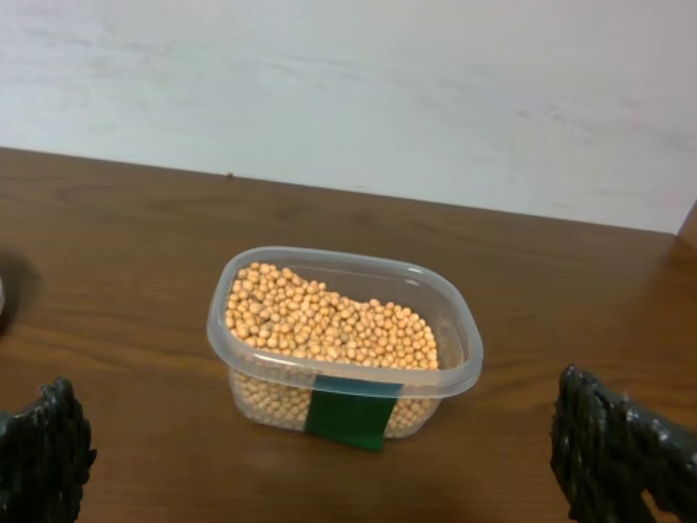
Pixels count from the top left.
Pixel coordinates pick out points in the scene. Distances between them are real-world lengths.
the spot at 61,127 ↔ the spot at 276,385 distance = 480 mm
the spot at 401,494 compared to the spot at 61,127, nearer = the spot at 401,494
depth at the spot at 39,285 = 351 mm
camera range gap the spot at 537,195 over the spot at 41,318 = 333 mm
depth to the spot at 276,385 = 255 mm
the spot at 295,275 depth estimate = 315 mm
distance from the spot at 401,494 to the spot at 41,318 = 272 mm
